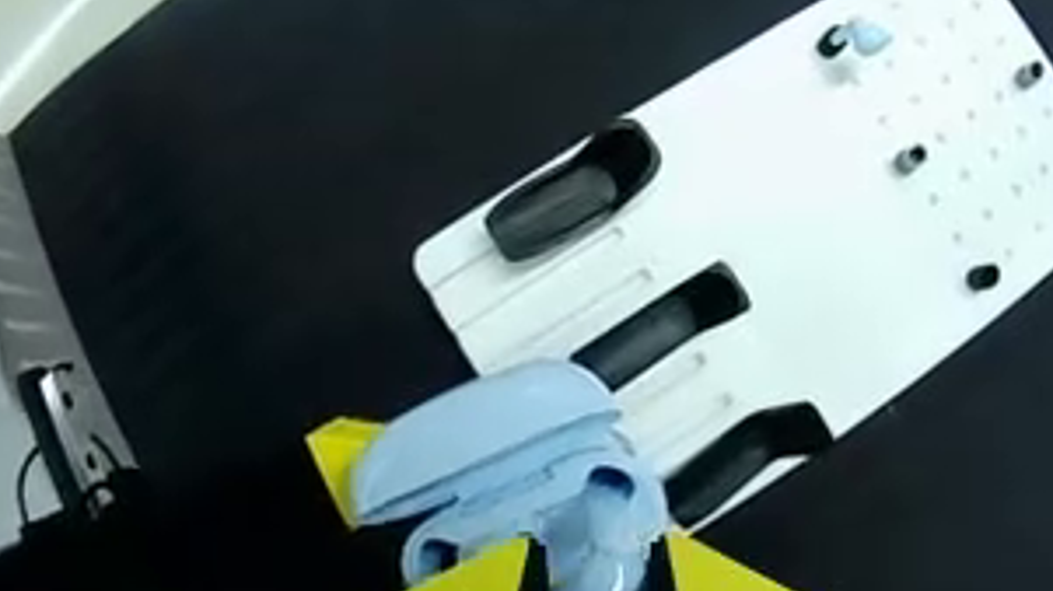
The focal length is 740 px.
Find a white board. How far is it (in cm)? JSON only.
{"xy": [855, 250], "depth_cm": 29.6}
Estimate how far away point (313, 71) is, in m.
0.305
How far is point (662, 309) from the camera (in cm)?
27.6
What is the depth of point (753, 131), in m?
0.299
